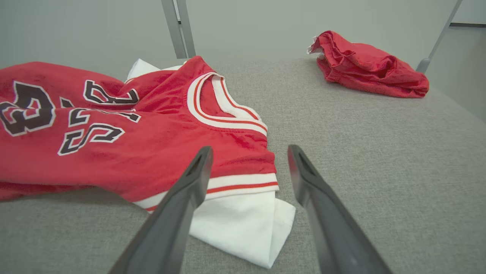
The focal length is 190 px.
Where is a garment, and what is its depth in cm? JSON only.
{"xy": [357, 66], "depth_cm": 26.7}
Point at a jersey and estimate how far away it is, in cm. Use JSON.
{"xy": [97, 131], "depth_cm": 17.3}
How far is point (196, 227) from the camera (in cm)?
14.8
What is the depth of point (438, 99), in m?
0.276
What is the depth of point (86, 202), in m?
0.170
